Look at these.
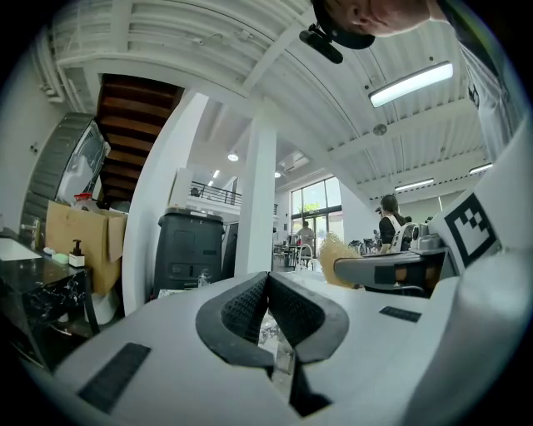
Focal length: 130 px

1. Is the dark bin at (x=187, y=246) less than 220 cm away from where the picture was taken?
yes
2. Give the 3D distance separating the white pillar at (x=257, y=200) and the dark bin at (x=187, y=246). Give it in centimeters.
70
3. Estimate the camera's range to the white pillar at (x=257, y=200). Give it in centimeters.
103
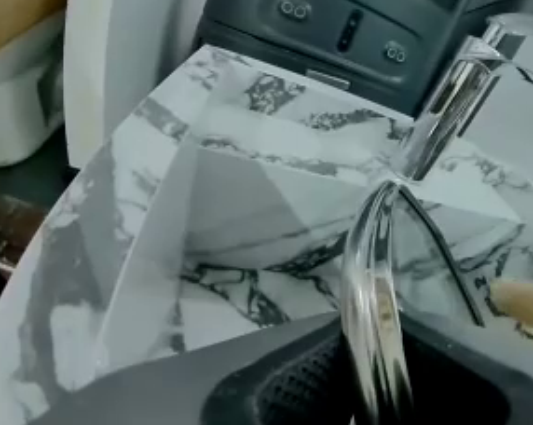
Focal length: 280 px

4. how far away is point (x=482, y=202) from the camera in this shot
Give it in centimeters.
27
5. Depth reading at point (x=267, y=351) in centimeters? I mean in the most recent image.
8
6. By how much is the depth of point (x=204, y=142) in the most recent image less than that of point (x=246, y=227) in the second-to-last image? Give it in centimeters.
81
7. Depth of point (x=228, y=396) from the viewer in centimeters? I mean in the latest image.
6
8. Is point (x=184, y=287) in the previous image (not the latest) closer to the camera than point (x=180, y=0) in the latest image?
no
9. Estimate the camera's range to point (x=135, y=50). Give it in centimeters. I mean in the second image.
60
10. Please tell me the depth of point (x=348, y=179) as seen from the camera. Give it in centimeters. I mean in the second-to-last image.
308
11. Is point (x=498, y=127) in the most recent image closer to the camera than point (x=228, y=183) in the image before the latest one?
yes
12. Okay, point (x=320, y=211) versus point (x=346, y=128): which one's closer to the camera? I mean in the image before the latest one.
point (x=346, y=128)
